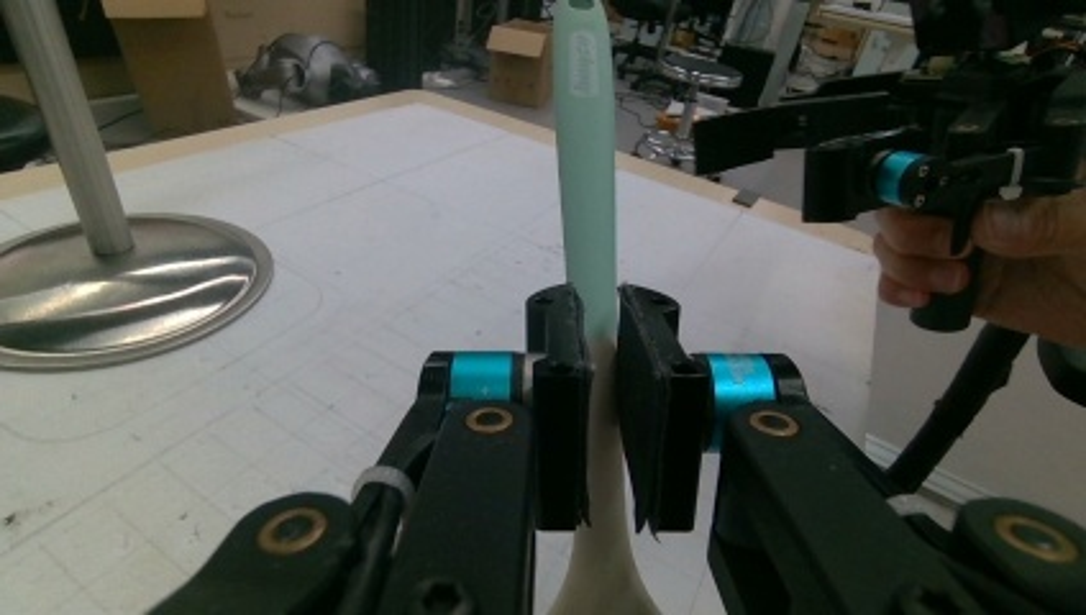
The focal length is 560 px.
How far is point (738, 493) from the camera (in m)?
0.064
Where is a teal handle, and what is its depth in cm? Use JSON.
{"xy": [582, 37], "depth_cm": 13.0}
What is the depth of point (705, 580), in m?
0.204
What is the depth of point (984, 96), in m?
0.190
